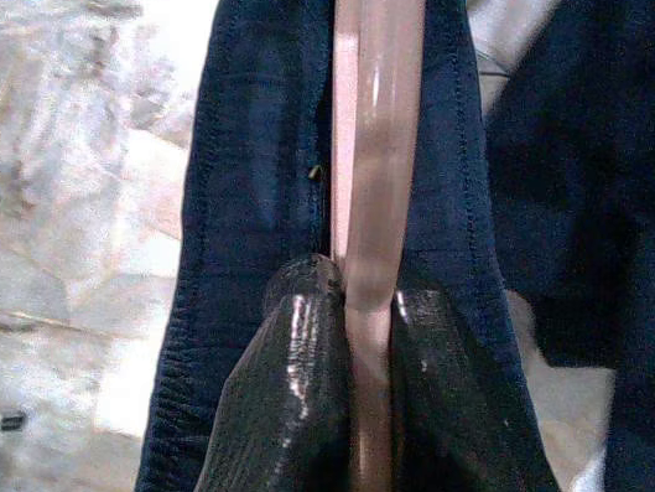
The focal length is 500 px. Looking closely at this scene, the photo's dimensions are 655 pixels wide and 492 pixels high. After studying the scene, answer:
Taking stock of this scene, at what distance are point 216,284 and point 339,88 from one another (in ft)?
0.164

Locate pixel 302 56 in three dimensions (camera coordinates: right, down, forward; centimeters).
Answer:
(-0.6, -5.0, 13.0)

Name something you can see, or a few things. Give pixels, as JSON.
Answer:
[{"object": "hanger", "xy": [377, 128]}]

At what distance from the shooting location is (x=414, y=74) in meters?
0.068

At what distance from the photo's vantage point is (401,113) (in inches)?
2.63

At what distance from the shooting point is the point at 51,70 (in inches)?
48.05

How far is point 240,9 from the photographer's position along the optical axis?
0.129 m

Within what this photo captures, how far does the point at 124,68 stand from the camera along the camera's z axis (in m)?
1.250

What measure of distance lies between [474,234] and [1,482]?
0.844 metres

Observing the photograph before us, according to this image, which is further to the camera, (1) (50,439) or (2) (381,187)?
(1) (50,439)

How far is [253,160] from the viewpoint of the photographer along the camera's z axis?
0.121m

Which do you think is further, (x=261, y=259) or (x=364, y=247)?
(x=261, y=259)

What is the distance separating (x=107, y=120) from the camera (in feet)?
3.707

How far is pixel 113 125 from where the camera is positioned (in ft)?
3.686

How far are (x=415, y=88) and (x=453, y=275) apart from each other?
49mm

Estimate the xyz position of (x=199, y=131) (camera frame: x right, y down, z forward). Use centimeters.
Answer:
(-3.1, -2.8, 12.1)

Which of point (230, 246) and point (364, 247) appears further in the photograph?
point (230, 246)
